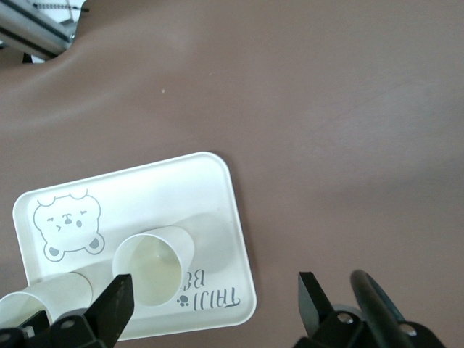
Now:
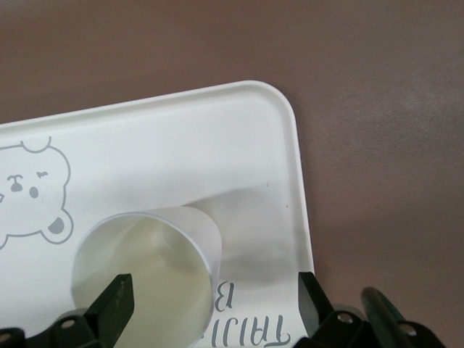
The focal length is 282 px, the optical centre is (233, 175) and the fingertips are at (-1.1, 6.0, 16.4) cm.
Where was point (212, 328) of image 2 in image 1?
[193, 299]
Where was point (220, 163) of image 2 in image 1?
[189, 199]
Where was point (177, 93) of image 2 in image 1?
[160, 161]
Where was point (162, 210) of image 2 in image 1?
[156, 230]
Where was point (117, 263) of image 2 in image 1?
[133, 264]
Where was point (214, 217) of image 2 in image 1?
[188, 231]
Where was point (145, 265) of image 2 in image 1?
[149, 263]
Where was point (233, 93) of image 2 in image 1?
[193, 158]
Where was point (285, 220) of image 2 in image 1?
[229, 229]
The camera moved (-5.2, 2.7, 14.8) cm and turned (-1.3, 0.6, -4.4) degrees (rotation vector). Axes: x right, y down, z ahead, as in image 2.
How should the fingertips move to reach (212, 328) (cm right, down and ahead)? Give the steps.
Same point in image 1: (193, 299)
Lens distortion: small
With the camera's turn undone = (193, 299) rotated by (1.3, -0.6, 4.4) degrees = (181, 288)
Disparity in y = 288 - 328 = -40 px
Pixels from centre = 288 - 175 = 113 px
Depth = (focal length * move down - pixels from centre * move ahead) / disparity = (282 * 2.7 - 113 * 14.8) / (-40) = (761.4 - 1672.4) / (-40) = -911 / (-40) = 22.8 cm
Right of the camera ~ -1.7 cm
Down from the camera ~ 12.6 cm
From the fingertips = (right, down, depth) - fingertips = (-1.7, 12.6, 22.8) - (-1.1, 6.0, 16.4) = (-0.6, 6.6, 6.4) cm
Is that point where the fingertips would close? no
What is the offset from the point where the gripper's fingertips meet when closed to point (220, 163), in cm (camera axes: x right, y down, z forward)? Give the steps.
Same point in image 1: (189, 199)
Lens distortion: small
With the camera's turn undone = (189, 199) rotated by (1.3, -0.6, 4.4) degrees = (185, 189)
Disparity in x = 185 - 220 = -35 px
Pixels from centre = 185 - 233 = -48 px
Depth = (focal length * move right - pixels from centre * move ahead) / disparity = (282 * (-5.2) - (-48) * 14.8) / (-35) = (-1466.4 - (-710.4)) / (-35) = -756 / (-35) = 21.6 cm
Right of the camera = (x - centre x) * depth / focal length = (220 - 233) * 21.6 / 282 = -1.0 cm
Down from the camera = (y - centre y) * depth / focal length = (163 - 175) * 21.6 / 282 = -0.9 cm
From the fingertips = (right, down, depth) - fingertips = (-1.0, -0.9, 21.6) - (-1.1, 6.0, 16.4) = (0.1, -6.9, 5.2) cm
Is that point where the fingertips would close? no
